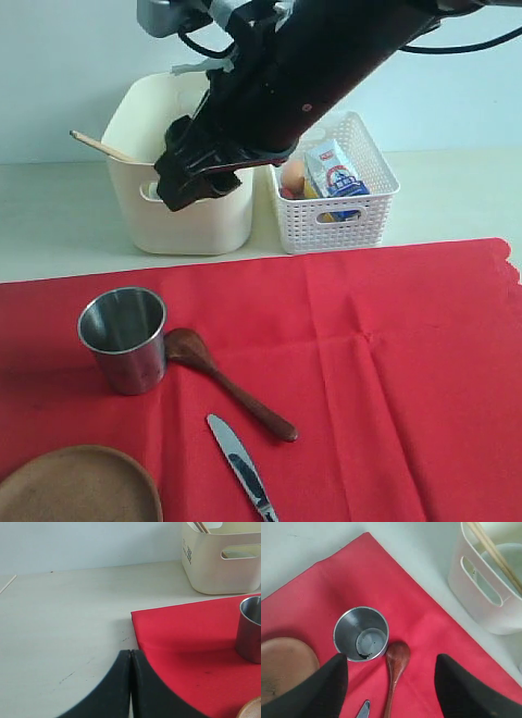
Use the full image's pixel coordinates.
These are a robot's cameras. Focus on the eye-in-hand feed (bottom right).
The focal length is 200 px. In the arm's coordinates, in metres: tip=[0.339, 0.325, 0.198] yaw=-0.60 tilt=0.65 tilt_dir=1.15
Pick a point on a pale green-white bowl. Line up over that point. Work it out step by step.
Pale green-white bowl: at (509, 555)
Spot straight below the gripper: (406, 670)
Offset right in the picture ≈ 0.172 m
Offset up in the picture ≈ 0.184 m
Picture right, in the arm's axes = (cos(yaw), sin(yaw)) = (cos(-0.60), sin(-0.60)) = (0.825, -0.565)
Picture up, in the arm's axes = (-sin(yaw), cos(yaw)) = (0.565, 0.825)
Move = offset right × picture right + offset up × picture up = 0.172 × (0.825, -0.565) + 0.184 × (0.565, 0.825) = (0.246, 0.055) m
Target = tip + move = (0.339, 0.325) + (0.246, 0.055) = (0.585, 0.380) m
Distance to move = √(0.246² + 0.055²) = 0.252 m
Lined up before the move (within 0.02 m)? 0.252 ≥ 0.02, so no
